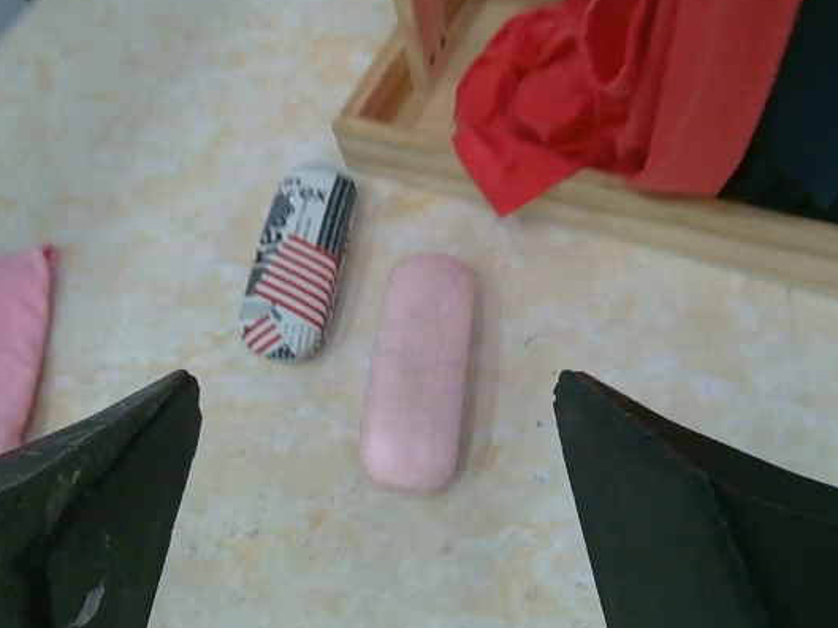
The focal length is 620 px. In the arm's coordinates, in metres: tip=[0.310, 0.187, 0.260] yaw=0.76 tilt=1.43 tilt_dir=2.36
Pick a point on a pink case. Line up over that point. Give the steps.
Pink case: pixel (409, 436)
Going straight down, the gripper lands at: (468, 555)
Gap right in the picture: about -0.029 m
Gap up in the picture: about 0.061 m
Picture right, in the arm's axes = (cos(yaw), sin(yaw)) = (cos(0.76), sin(0.76)) = (0.725, 0.689)
Picture up, in the arm's axes = (-sin(yaw), cos(yaw)) = (-0.689, 0.725)
Move = gap right * picture right + gap up * picture up = -0.029 * (0.725, 0.689) + 0.061 * (-0.689, 0.725) = (-0.063, 0.024) m
Goal = tip + move = (0.310, 0.187) + (-0.063, 0.024) = (0.247, 0.211) m
Length of the move = sqrt((-0.063)^2 + 0.024^2) = 0.067 m
Lined up before moving (within 0.02 m)? 0.067 >= 0.02, so no
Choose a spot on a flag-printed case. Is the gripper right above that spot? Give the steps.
Flag-printed case: pixel (287, 310)
Going straight down, the gripper lands at: (468, 555)
Gap right in the picture: about -0.111 m
Gap up in the picture: about 0.152 m
Picture right, in the arm's axes = (cos(yaw), sin(yaw)) = (cos(0.76), sin(0.76)) = (0.725, 0.689)
Picture up, in the arm's axes = (-sin(yaw), cos(yaw)) = (-0.689, 0.725)
Move = gap right * picture right + gap up * picture up = -0.111 * (0.725, 0.689) + 0.152 * (-0.689, 0.725) = (-0.185, 0.034) m
Goal = tip + move = (0.310, 0.187) + (-0.185, 0.034) = (0.125, 0.221) m
Length of the move = sqrt((-0.185)^2 + 0.034^2) = 0.188 m
Lined up (within 0.02 m)? 0.188 >= 0.02, so no
